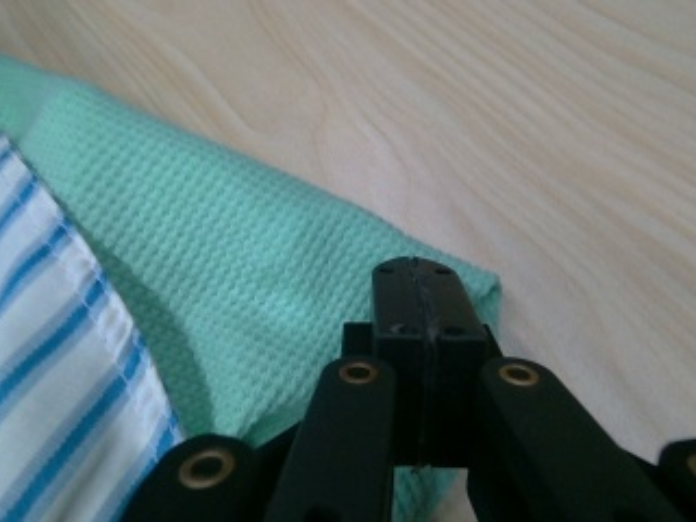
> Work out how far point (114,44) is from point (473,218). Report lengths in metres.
0.145
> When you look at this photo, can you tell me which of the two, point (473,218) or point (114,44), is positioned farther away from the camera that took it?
point (114,44)
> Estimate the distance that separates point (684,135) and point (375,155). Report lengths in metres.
0.093
